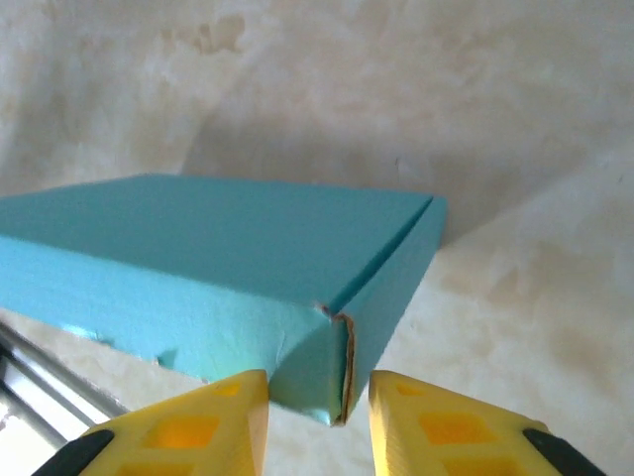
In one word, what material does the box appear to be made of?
Cardboard

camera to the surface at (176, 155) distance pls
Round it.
Approximately 28 cm.

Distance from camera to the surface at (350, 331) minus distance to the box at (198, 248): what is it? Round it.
Approximately -3 cm.

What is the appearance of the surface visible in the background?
The surface is a pale beige with a mottled, slightly darker pattern.

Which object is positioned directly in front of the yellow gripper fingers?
The blue box

